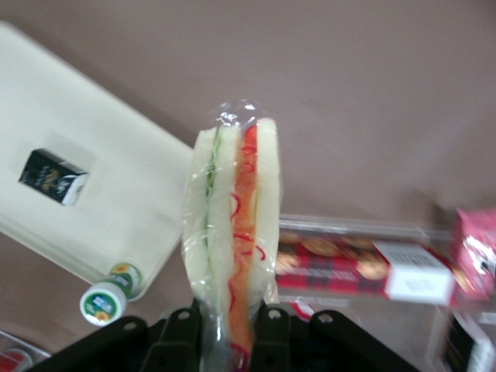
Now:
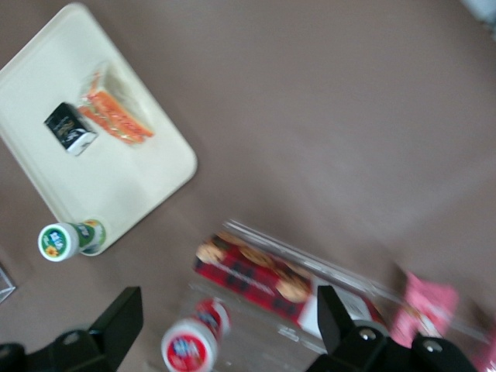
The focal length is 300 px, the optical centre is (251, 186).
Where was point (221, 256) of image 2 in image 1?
[295, 262]
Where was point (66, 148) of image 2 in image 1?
[60, 201]
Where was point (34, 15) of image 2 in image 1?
out of view
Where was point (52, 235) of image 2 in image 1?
[95, 301]
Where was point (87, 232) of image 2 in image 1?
[126, 281]
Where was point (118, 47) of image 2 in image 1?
[71, 65]
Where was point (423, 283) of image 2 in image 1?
[471, 214]
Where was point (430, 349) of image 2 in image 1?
on the gripper
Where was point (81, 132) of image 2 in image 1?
[72, 178]
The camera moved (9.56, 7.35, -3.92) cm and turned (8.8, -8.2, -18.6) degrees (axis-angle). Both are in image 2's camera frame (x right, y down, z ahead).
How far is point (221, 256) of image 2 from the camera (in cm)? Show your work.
Match in image 1: (295, 262)
Lens distortion: small
Without the rotation = (295, 262) rotated by (-8.8, 8.2, 18.6) degrees = (306, 334)
Disparity in x = 306 - 221 = 85 px
Pixels from centre = 306 - 251 = 55 px
Depth = (focal length * move right - pixels from centre * move ahead) / disparity = (300 * 9.56 - 55 * (-3.92)) / 85 = (2868 - (-215.6)) / 85 = 3083.6 / 85 = 36.3 cm
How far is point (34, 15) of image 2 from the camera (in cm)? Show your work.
Match in image 1: out of view, so can't triangulate
Depth by eye ≈ 54.1 cm
